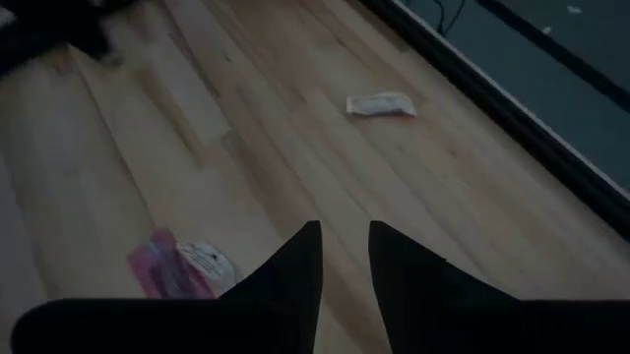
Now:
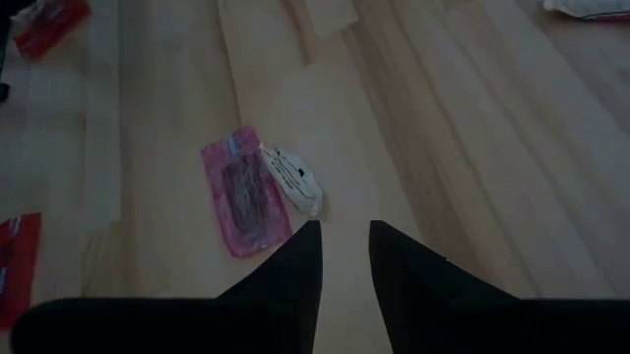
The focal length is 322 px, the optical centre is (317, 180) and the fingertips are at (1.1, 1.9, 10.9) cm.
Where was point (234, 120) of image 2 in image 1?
[149, 224]
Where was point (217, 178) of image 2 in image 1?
[146, 276]
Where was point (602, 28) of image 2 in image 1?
[381, 119]
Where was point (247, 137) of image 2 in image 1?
[164, 238]
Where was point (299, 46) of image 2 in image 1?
[190, 155]
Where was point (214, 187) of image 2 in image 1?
[145, 284]
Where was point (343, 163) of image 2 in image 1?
[244, 242]
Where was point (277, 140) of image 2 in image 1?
[189, 235]
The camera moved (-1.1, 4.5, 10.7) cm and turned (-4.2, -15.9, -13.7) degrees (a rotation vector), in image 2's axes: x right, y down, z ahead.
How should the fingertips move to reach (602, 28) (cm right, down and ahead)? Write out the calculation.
Same point in image 1: (381, 119)
Lens distortion: small
Corrected for the turn = (381, 119) rotated by (4.2, 15.9, 13.7) degrees = (501, 117)
Shift in x = 501 - 602 = -101 px
Pixels from centre = 501 - 317 = 184 px
Depth = (focal length * move right - pixels from centre * move ahead) / shift = (322 * (-1.1) - 184 * 10.7) / (-101) = (-354.2 - 1968.8) / (-101) = -2323 / (-101) = 23.0 cm
Right of the camera ≈ 20.6 cm
Down from the camera ≈ -11.0 cm
From the fingertips = (right, down, depth) - fingertips = (20.6, -11.0, 23.0) - (1.1, 1.9, 10.9) = (19.5, -12.9, 12.1) cm
Would the fingertips close on that exact spot? no
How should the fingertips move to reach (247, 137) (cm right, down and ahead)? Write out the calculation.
Same point in image 1: (164, 238)
Lens distortion: small
Corrected for the turn = (164, 238) rotated by (4.2, 15.9, 13.7) degrees = (257, 186)
Shift in y = 186 - 137 = 49 px
Pixels from centre = 186 - 180 = 6 px
Depth = (focal length * move down - pixels from centre * move ahead) / shift = (322 * 4.5 - 6 * 10.7) / 49 = (1449 - 64.2) / 49 = 1384.8 / 49 = 28.3 cm
Right of the camera = (x - centre x) * depth / focal length = (247 - 317) * 28.3 / 322 = -6.2 cm
Down from the camera = (y - centre y) * depth / focal length = (137 - 180) * 28.3 / 322 = -3.8 cm
From the fingertips = (right, down, depth) - fingertips = (-6.2, -3.8, 28.3) - (1.1, 1.9, 10.9) = (-7.3, -5.7, 17.4) cm
Would the fingertips close on that exact spot? no
